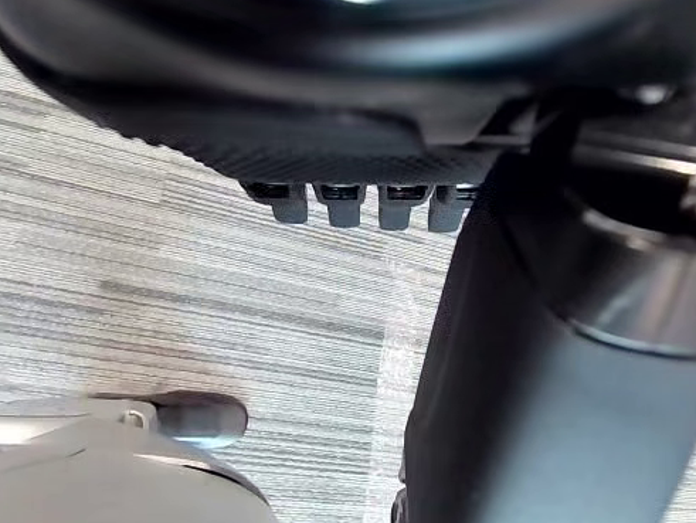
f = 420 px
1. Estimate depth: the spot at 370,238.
about 60.6 centimetres
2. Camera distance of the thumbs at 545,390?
about 4.8 centimetres
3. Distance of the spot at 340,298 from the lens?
about 58.5 centimetres
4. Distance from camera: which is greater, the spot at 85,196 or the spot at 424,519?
the spot at 85,196
